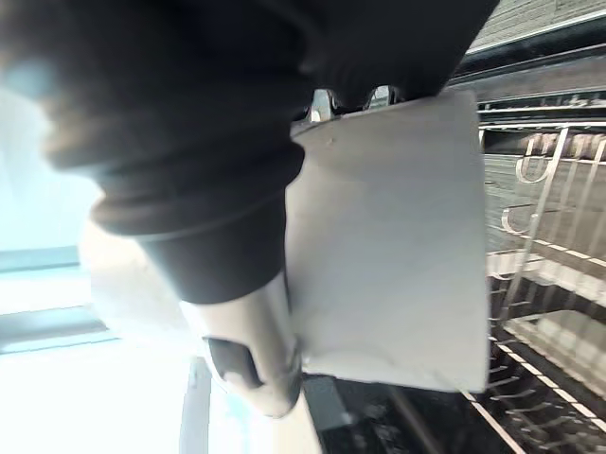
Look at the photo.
Question: How far is the spot at pixel column 281, row 214 from me, looking through this camera (mm)?
Answer: 65

Question: How far is the spot at pixel column 276, row 25 from me, looking through this camera (mm)?
Answer: 45

Question: How far is the spot at pixel column 437, row 173 from me, looking through this camera (mm)?
Answer: 69

Question: How far is the spot at pixel column 168, row 331 from me, looking through this camera (mm)?
Answer: 102

Question: How far is the spot at pixel column 129, row 15 from me, looking through this camera (mm)?
Answer: 38

Question: How far is the spot at pixel column 551, row 404 from me, looking through this camera (mm)?
Answer: 329

